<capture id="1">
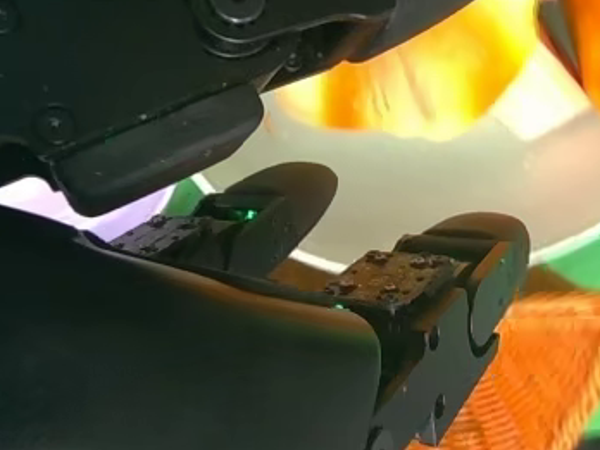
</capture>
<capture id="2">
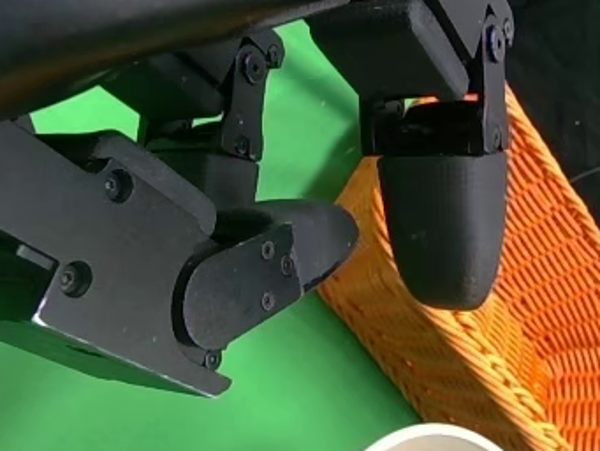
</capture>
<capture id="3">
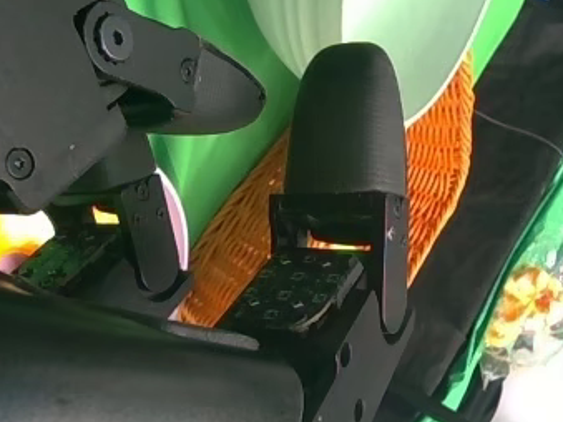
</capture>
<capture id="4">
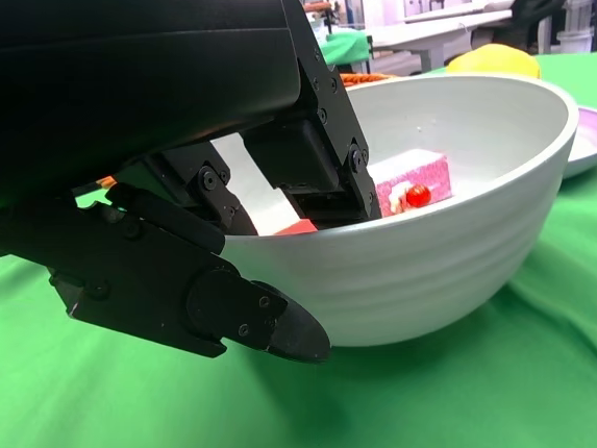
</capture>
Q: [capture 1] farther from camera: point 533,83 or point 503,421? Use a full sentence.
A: Of point 533,83 and point 503,421, the one sitting further away is point 503,421.
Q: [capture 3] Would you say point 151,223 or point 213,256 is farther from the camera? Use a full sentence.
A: Of point 151,223 and point 213,256, the camera is farther from point 213,256.
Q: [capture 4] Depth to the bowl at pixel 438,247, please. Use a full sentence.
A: The distance from the camera to the bowl at pixel 438,247 comes out to 14.1 centimeters.
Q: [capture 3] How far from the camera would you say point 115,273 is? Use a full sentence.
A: The distance from the camera to point 115,273 comes out to 15.4 centimeters.
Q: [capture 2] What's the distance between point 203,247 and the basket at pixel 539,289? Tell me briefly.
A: Straight-line distance, point 203,247 to the basket at pixel 539,289: 41.2 centimeters.
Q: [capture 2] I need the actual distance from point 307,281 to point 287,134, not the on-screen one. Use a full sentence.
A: Between point 307,281 and point 287,134, the distance is 25.8 centimeters.
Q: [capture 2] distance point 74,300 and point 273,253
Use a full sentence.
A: The direct distance between point 74,300 and point 273,253 works out to 3.8 centimeters.
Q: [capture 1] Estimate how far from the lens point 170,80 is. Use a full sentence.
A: Along the camera's viewing axis, point 170,80 is 7.7 centimeters out.
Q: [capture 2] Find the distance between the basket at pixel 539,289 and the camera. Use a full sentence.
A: The basket at pixel 539,289 lies at roughly 47.0 centimeters from the camera.
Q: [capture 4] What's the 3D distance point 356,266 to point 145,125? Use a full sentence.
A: A string stretched from point 356,266 to point 145,125 would measure 9.6 centimeters.
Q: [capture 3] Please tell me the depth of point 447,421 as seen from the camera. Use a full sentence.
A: The depth of point 447,421 is 79.8 centimeters.
